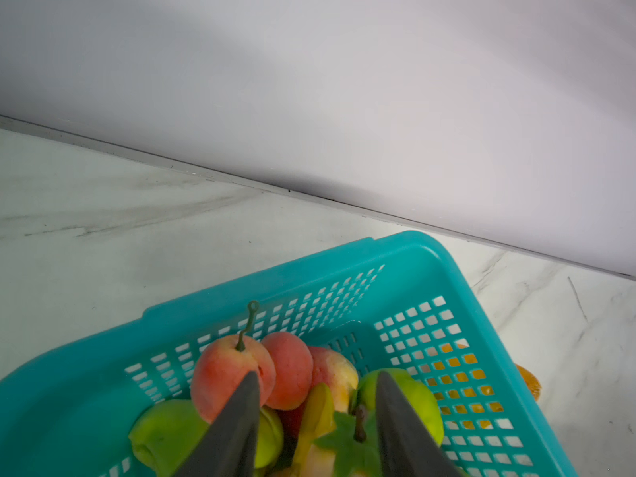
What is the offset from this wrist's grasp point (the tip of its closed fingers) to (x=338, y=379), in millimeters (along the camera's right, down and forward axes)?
(15, 43, 94)

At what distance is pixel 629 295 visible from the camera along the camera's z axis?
496 mm

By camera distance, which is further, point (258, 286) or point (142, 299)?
point (142, 299)

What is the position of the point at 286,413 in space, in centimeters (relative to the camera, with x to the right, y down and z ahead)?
(-2.0, 10.5, 17.3)

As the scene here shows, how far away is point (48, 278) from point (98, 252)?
0.108ft

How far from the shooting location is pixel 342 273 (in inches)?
6.77

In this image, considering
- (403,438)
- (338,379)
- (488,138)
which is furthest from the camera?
(488,138)

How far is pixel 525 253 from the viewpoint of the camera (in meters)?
0.431

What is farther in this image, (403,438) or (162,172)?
(162,172)

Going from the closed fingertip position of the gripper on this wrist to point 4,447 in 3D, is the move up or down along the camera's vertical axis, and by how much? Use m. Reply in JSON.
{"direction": "down", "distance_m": 0.017}

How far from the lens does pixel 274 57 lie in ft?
0.666

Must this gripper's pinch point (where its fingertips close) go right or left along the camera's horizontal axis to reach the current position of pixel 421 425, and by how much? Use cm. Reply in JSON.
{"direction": "right", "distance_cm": 2.7}

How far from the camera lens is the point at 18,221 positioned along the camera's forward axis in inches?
8.10

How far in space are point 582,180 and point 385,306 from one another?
0.289m

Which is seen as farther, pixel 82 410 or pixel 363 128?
pixel 363 128

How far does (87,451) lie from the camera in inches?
5.17

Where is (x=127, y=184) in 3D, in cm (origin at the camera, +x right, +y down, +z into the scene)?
(-17.4, -4.7, 24.7)

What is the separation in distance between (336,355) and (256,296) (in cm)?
9.4

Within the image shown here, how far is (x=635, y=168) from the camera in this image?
0.298 metres

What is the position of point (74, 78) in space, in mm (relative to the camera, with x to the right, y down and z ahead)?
(-200, -123, 219)

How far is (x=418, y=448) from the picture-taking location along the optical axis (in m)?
0.062

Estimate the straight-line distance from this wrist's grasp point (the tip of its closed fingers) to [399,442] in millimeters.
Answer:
34

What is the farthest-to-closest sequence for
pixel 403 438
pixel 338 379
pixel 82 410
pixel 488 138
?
pixel 488 138
pixel 338 379
pixel 82 410
pixel 403 438

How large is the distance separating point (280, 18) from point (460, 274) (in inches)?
8.41

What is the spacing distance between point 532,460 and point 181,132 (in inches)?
14.52

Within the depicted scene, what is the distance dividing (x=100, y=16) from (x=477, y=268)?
455mm

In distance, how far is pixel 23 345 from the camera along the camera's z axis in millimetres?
179
